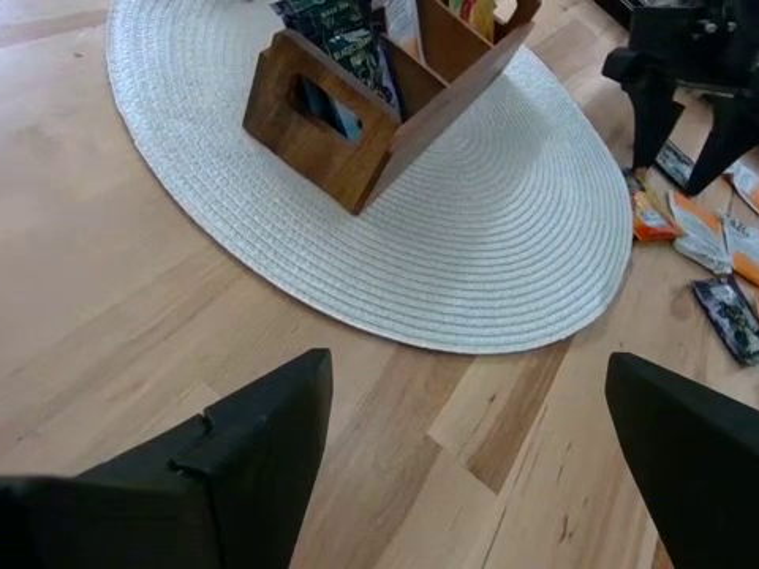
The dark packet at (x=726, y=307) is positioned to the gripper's right.
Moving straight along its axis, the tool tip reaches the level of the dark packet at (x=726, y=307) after 28.2 cm.
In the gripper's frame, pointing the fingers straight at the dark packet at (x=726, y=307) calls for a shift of 22.3 cm right and 9.7 cm down.
